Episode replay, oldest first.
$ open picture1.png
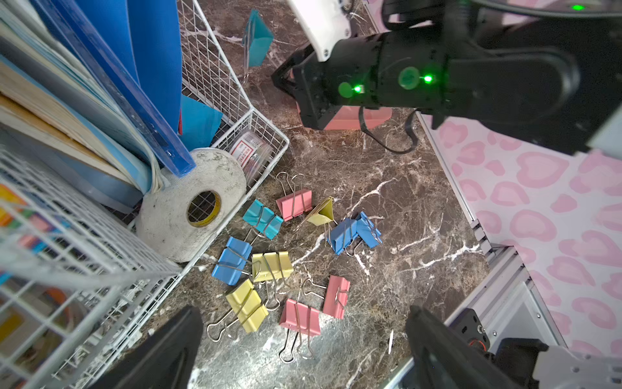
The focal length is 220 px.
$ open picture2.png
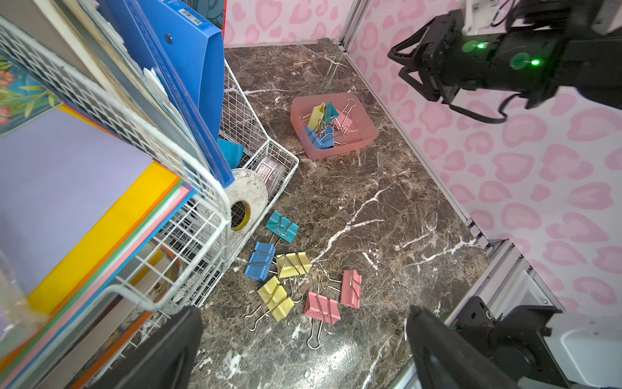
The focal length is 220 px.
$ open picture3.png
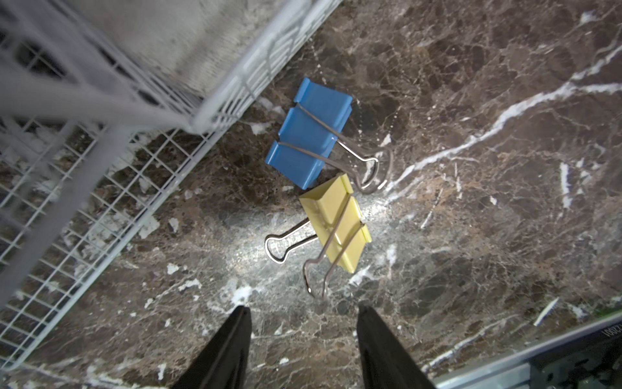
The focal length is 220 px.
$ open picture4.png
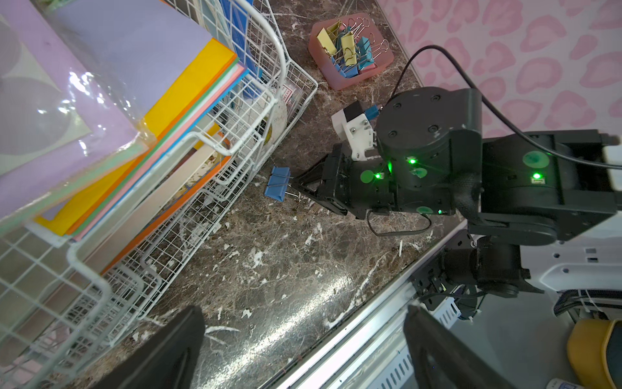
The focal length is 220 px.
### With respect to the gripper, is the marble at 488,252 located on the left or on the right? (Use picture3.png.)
right

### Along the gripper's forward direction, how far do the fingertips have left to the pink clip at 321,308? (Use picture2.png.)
0.154 m in the pointing direction.

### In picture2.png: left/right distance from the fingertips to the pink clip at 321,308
For the pink clip at 321,308: 0.027 m to the right.

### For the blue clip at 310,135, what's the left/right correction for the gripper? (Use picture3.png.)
0.003 m to the right or so.

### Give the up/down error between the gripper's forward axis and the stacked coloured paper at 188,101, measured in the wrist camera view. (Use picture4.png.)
A correction of 0.074 m up.

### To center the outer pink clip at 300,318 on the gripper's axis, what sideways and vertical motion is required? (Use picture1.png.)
0.005 m to the left and 0.183 m down should do it.

